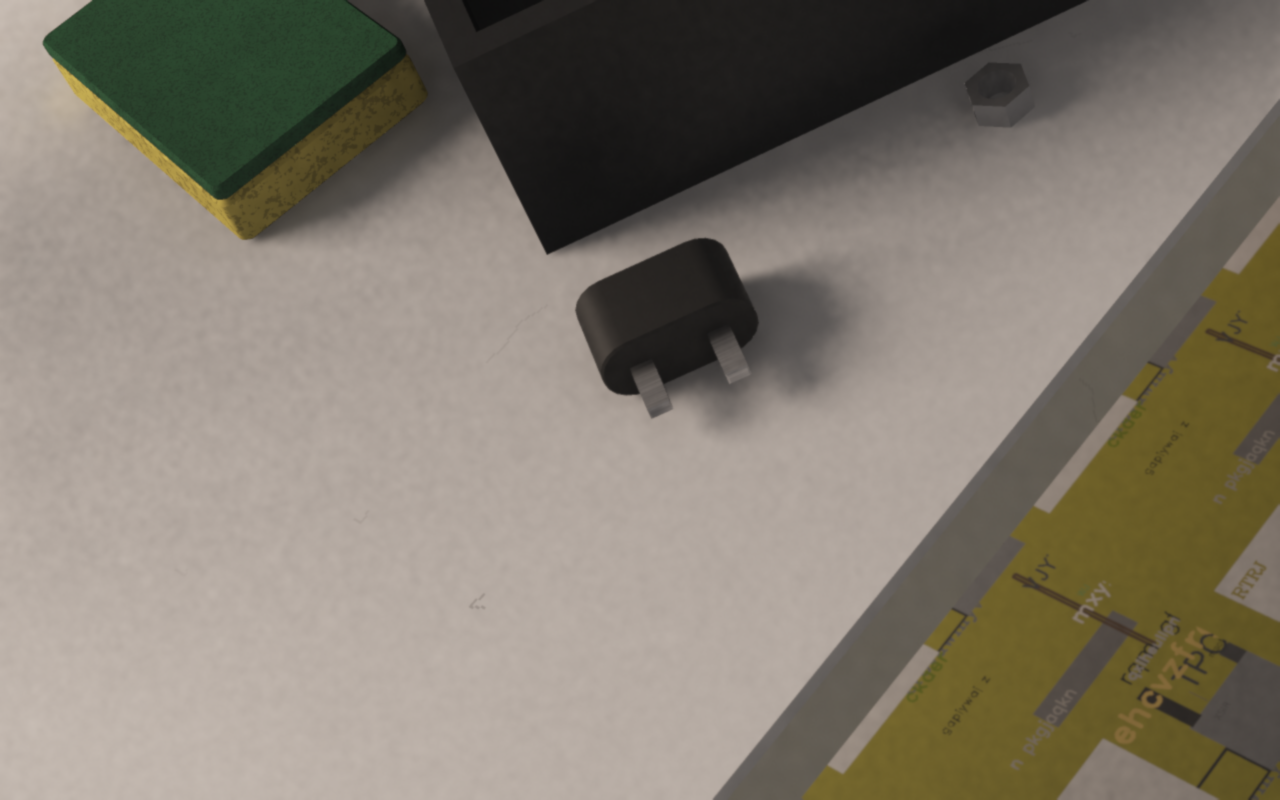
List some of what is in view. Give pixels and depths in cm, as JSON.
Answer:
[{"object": "sponge", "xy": [239, 92], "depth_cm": 79.4}]

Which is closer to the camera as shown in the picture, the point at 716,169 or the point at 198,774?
the point at 198,774

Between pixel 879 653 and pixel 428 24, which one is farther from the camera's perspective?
pixel 428 24

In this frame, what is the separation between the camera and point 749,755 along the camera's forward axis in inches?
24.64

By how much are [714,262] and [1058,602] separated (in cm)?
110.5

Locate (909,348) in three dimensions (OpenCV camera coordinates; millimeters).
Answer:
(69, -13, 687)

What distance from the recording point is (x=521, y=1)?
32.11 inches

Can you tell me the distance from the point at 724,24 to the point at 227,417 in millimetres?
177

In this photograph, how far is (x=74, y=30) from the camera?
83.8 cm

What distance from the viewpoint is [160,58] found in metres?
0.816

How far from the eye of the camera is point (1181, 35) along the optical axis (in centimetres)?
72.7

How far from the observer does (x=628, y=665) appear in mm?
652

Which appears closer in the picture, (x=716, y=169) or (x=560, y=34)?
(x=560, y=34)

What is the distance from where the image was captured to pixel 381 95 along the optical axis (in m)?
0.791

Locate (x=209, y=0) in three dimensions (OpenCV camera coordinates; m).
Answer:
(-0.133, -0.124, 0.827)

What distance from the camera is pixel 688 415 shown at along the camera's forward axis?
0.696 metres

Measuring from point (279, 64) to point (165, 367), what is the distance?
100 mm

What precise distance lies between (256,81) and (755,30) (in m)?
0.165
